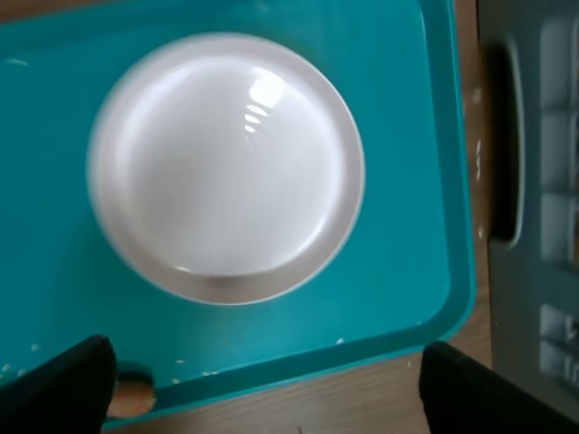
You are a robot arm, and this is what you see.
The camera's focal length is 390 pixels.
the round white plate at (226, 158) measured width	19.7 cm.
measured depth of the round white plate at (226, 158)	28.2 cm.
depth reading for the teal tray at (19, 282)	29.5 cm.
